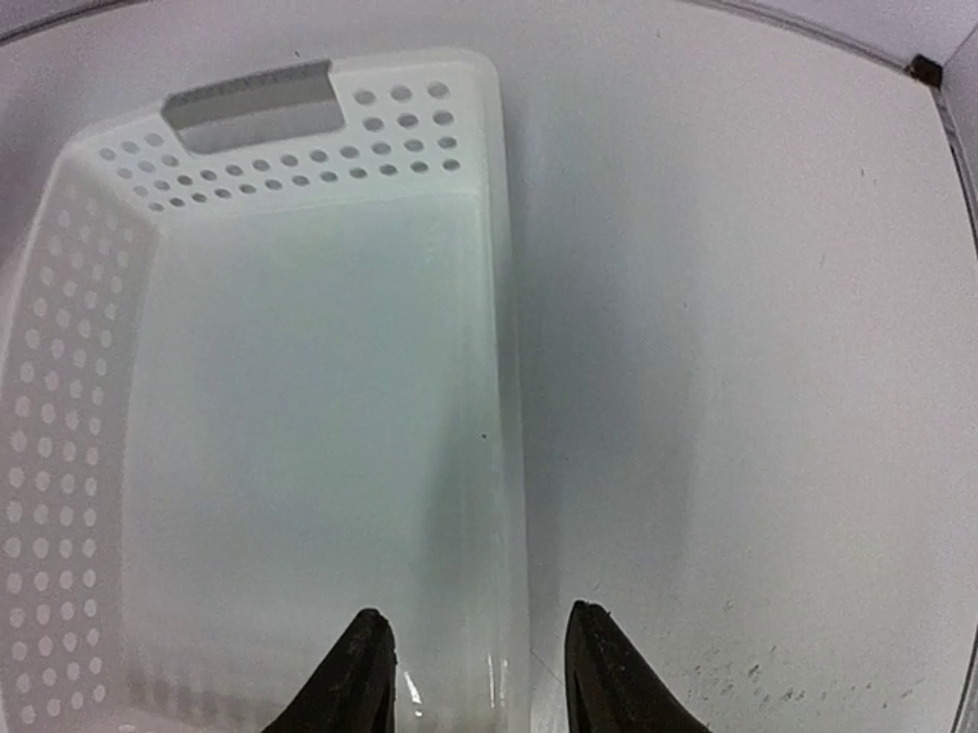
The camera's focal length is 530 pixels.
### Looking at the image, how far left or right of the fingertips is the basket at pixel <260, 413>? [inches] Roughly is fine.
4 in to the left.

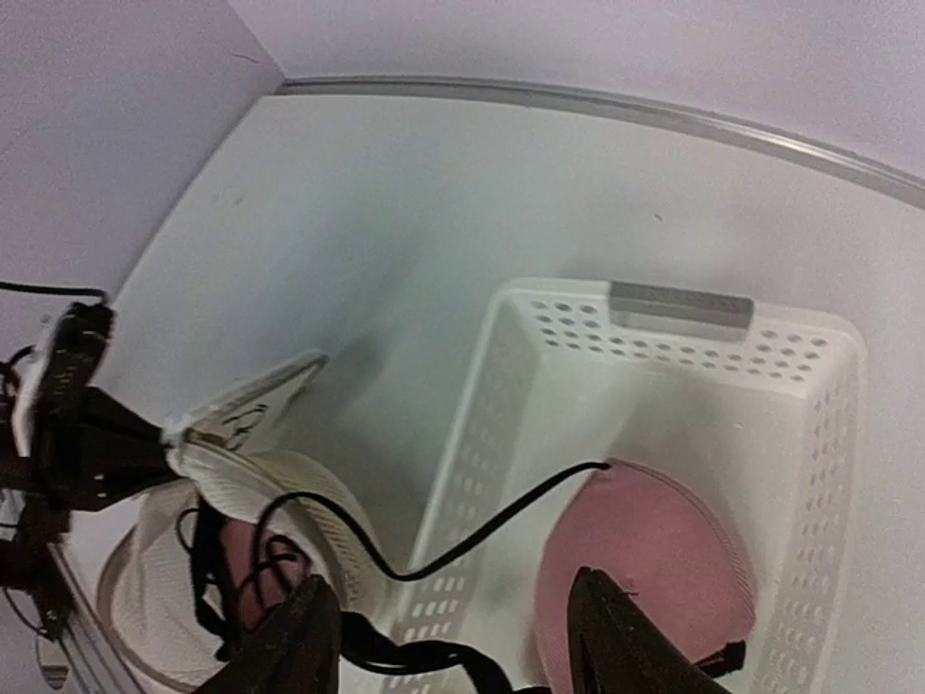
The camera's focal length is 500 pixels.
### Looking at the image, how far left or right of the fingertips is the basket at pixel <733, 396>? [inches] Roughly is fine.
7 in to the right.

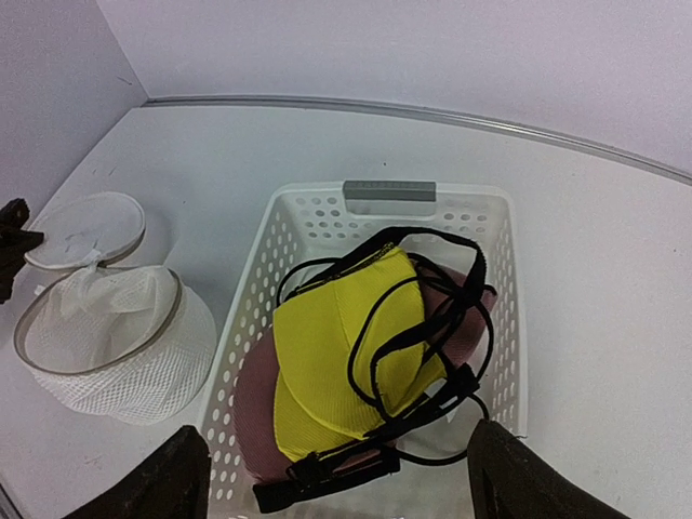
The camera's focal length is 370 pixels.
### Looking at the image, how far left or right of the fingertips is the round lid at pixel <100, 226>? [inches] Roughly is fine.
10 in to the left.

